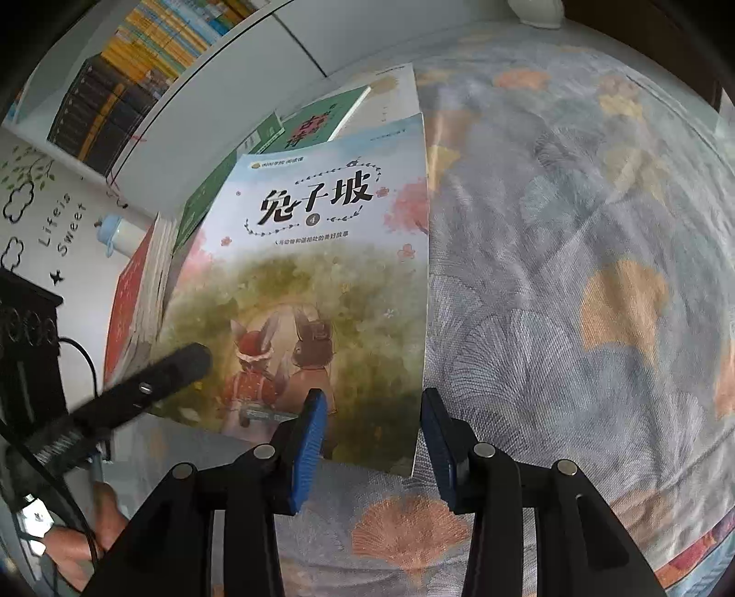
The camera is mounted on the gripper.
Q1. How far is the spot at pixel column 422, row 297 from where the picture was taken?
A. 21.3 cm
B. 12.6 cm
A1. B

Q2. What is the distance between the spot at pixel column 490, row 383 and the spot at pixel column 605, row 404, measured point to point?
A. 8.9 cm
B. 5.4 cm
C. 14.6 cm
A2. B

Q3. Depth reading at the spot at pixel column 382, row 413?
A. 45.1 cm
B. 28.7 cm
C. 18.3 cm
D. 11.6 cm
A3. D

